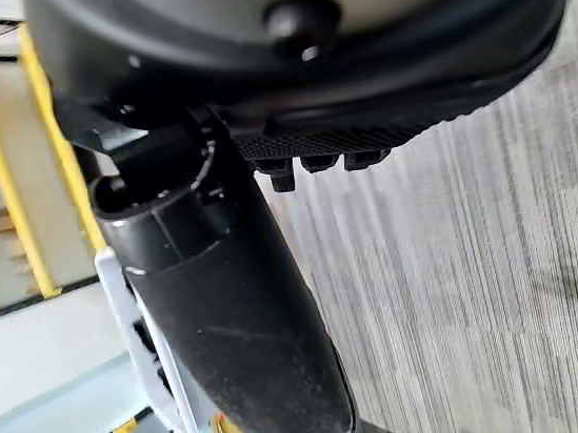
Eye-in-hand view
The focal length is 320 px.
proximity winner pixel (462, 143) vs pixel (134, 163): pixel (134, 163)
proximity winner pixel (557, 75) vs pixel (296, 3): pixel (296, 3)
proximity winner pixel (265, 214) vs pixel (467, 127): pixel (265, 214)
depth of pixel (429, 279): 67.8 cm
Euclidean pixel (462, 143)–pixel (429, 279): 28.3 cm
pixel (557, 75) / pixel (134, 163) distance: 60.5 cm
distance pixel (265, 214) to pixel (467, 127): 59.7 cm
